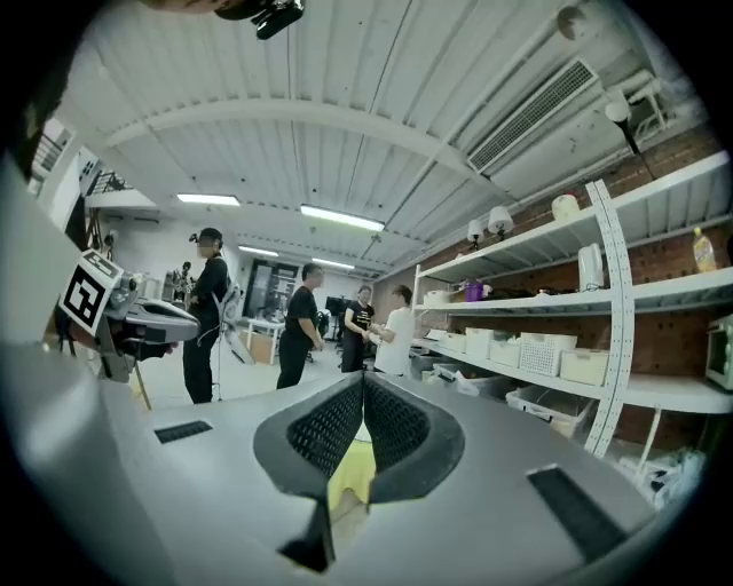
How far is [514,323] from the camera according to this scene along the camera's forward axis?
1.38m

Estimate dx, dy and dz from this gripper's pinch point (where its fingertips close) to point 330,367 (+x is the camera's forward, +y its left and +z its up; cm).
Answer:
(330.9, 74.9, -157.7)

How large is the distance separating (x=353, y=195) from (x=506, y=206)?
6.613 feet

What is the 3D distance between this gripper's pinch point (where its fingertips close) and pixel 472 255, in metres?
1.58

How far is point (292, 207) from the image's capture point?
284.1 centimetres

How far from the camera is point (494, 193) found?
1.71 metres

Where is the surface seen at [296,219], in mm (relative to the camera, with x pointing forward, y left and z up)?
(3242, 1434, 1455)

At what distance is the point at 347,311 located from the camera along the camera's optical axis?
2514mm

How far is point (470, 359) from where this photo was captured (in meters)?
1.15

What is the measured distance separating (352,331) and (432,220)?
217.9 cm

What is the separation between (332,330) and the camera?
6.29 metres

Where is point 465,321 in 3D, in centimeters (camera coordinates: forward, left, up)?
(203.2, -127.4, -39.4)

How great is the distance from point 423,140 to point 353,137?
2.269 ft

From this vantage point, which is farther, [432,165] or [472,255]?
[432,165]

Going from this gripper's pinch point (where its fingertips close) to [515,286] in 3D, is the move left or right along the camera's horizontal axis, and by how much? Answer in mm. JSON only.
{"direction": "right", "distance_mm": 1506}

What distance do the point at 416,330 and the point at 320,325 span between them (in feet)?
6.93

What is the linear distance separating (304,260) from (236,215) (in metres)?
2.49

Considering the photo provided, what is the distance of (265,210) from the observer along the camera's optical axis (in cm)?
292.6

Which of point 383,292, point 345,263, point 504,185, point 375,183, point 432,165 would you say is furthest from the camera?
point 383,292

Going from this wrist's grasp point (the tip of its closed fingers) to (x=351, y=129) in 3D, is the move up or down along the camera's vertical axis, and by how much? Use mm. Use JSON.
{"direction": "up", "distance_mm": 1411}

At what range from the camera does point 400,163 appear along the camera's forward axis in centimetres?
165.3

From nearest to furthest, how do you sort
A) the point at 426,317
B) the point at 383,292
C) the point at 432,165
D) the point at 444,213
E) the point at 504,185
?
the point at 504,185
the point at 432,165
the point at 444,213
the point at 426,317
the point at 383,292

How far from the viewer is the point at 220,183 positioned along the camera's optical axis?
2.09m

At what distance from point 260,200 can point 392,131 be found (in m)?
2.61

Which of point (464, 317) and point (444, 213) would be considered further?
point (444, 213)

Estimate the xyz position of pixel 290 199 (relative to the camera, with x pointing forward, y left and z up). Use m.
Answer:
(2.586, 1.281, 1.531)

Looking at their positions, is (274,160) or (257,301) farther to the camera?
(257,301)
